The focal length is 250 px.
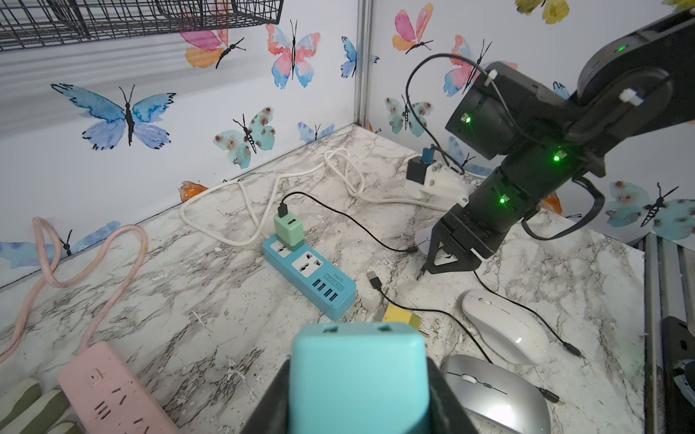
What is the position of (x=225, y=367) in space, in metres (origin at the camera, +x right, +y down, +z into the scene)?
(-0.142, 0.164, 0.294)

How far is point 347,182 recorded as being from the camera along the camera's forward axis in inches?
21.56

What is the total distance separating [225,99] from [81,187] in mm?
267

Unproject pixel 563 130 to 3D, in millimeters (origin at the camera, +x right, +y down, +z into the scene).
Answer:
(172, -64, 201)

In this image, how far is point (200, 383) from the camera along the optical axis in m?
0.281

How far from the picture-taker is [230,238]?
43.7cm

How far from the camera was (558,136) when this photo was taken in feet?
0.675

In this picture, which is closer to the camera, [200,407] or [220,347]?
[200,407]

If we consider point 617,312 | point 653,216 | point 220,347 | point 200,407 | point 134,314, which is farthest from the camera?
point 653,216

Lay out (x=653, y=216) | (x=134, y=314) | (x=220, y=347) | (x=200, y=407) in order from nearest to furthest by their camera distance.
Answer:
(x=200, y=407)
(x=220, y=347)
(x=134, y=314)
(x=653, y=216)

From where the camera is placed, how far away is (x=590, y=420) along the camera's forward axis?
272 millimetres

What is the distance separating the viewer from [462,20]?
0.554 m

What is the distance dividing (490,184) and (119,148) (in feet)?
1.790

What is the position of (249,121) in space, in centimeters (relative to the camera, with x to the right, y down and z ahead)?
(-21.4, -19.7, 57.0)

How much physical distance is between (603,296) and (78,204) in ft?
2.758

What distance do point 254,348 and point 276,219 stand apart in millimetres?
159

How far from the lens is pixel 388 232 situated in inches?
18.35

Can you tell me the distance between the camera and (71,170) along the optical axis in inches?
15.29

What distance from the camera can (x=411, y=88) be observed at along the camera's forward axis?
695 millimetres

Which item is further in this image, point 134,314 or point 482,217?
point 134,314

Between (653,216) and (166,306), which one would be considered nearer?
(166,306)

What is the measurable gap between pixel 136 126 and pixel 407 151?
22.42 inches

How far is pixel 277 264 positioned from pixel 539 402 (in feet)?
1.172
